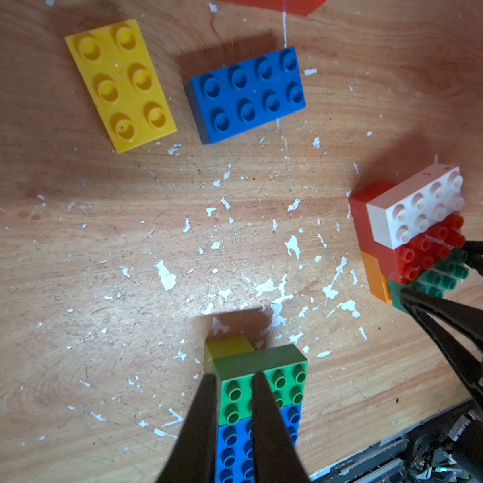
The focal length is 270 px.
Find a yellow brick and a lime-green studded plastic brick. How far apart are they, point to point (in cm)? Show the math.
Yellow brick: at (110, 52), depth ≈ 12.0 cm
Lime-green studded plastic brick: at (281, 363), depth ≈ 18.2 cm
Gap across the image ≈ 17.9 cm
Depth gap = 18.2 − 12.0 = 6.2 cm
Distance = √(gap across the image² + depth gap²) = √(17.9² + 6.2²) = 18.9 cm
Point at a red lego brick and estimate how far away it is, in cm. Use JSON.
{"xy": [405, 262], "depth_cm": 20.1}
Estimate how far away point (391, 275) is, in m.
0.21
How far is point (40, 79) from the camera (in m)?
0.13
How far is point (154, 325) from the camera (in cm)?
18.0
